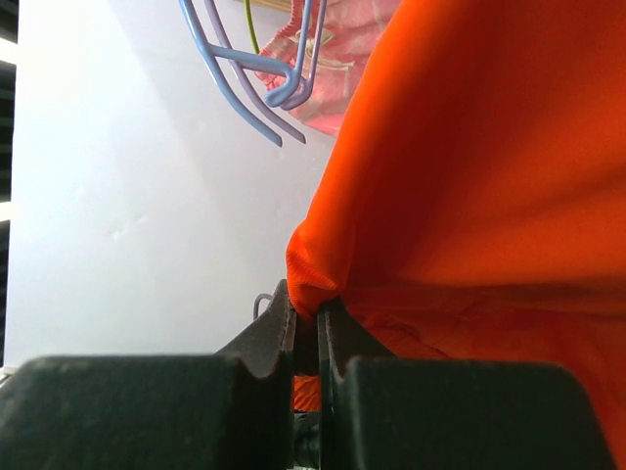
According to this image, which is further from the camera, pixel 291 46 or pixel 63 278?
pixel 63 278

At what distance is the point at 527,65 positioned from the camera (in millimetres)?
131

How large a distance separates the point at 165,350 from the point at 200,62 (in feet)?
1.997

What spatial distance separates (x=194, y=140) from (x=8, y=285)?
0.529 m

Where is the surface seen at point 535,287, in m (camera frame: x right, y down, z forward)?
(0.101, 0.022, 0.174)

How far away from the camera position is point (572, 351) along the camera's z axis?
177mm

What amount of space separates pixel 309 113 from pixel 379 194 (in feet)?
1.744

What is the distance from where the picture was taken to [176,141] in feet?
2.434

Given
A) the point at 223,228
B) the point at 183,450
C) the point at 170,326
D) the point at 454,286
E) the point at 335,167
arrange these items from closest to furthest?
the point at 183,450
the point at 335,167
the point at 454,286
the point at 223,228
the point at 170,326

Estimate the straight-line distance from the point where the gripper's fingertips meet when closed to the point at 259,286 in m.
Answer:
0.681

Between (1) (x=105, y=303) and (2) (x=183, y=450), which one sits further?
(1) (x=105, y=303)

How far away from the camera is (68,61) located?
2.324 feet

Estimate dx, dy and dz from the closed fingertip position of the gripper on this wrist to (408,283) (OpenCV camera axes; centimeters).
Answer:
(4.3, 0.0, 1.9)

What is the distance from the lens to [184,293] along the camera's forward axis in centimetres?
82.3

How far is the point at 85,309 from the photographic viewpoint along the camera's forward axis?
32.95 inches

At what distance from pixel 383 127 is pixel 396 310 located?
88 mm

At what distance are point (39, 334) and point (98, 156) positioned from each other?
1.428 feet

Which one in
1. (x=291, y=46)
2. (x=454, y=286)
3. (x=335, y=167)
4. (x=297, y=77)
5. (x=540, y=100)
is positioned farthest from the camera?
(x=291, y=46)

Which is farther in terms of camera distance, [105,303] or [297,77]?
[105,303]

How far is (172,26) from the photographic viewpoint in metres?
0.690

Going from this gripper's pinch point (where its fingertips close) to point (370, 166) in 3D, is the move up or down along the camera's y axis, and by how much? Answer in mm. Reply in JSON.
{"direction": "up", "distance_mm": 41}

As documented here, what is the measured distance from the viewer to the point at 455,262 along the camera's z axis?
0.165 metres

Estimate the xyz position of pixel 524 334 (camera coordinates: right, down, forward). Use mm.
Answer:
(99, 44, 178)

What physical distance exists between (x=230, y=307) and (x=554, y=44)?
779 millimetres

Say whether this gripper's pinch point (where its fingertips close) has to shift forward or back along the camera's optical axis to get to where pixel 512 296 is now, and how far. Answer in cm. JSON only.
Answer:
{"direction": "forward", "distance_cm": 3.0}

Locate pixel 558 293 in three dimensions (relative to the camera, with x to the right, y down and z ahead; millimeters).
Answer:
(114, 25, 177)

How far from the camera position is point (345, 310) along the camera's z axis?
0.353 feet
